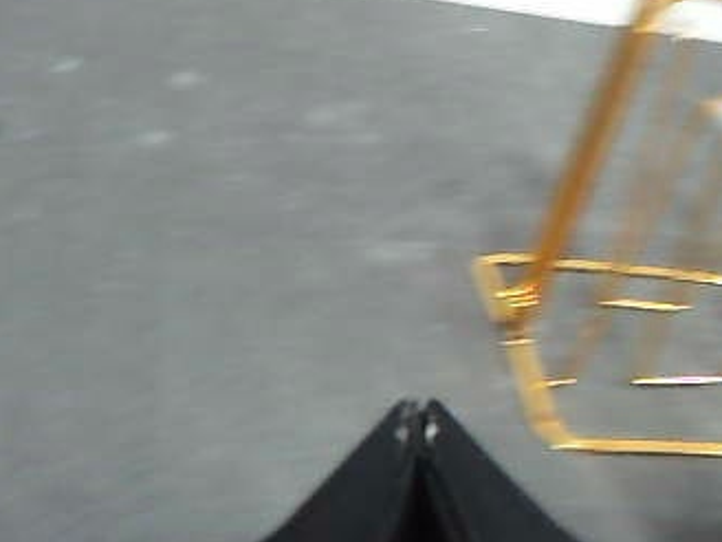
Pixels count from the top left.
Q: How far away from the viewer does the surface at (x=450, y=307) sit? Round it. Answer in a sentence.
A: The depth of the surface at (x=450, y=307) is 45 cm.
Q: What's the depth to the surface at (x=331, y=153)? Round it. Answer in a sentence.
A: The depth of the surface at (x=331, y=153) is 54 cm.
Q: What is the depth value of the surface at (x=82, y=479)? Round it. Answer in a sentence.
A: The estimated depth of the surface at (x=82, y=479) from the camera is 34 cm.
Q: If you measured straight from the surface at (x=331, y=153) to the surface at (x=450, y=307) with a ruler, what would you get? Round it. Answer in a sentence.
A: The surface at (x=450, y=307) lies at a distance from the surface at (x=331, y=153) of about 13 cm.
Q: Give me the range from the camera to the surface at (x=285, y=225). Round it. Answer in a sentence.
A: Relative to the camera, the surface at (x=285, y=225) sits at a depth of 48 cm.
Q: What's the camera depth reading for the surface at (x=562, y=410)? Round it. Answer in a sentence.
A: The depth at the surface at (x=562, y=410) is 41 cm.
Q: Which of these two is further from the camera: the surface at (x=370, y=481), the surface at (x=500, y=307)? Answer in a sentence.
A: Of the surface at (x=370, y=481) and the surface at (x=500, y=307), the one sitting further away is the surface at (x=500, y=307).
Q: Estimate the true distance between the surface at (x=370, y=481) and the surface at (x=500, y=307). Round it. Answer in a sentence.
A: A string stretched from the surface at (x=370, y=481) to the surface at (x=500, y=307) would measure 36 cm.
